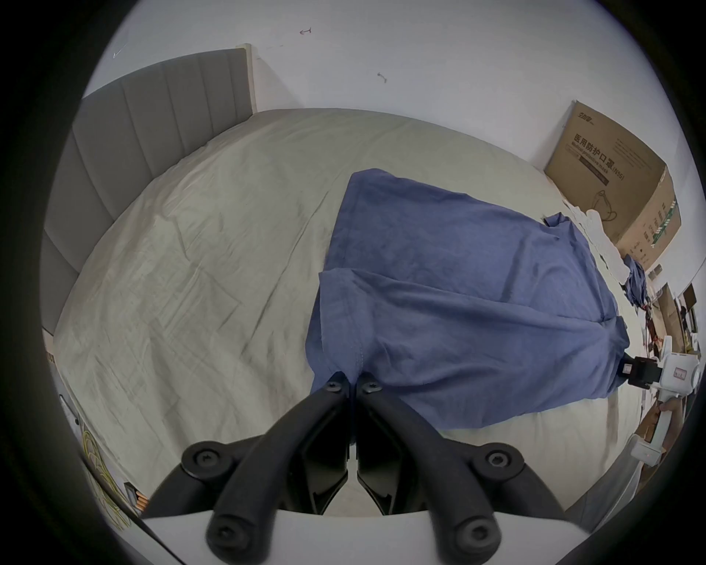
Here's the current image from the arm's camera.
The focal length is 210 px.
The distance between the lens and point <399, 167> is 0.360 meters.
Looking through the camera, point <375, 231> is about 0.251 meters away.
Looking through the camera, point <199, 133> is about 0.448 meters away.
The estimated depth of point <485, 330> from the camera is 0.178 meters.
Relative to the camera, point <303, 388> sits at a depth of 0.149 meters.
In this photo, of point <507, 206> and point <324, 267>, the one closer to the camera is point <324, 267>.
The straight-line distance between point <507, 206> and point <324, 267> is 0.402 meters.
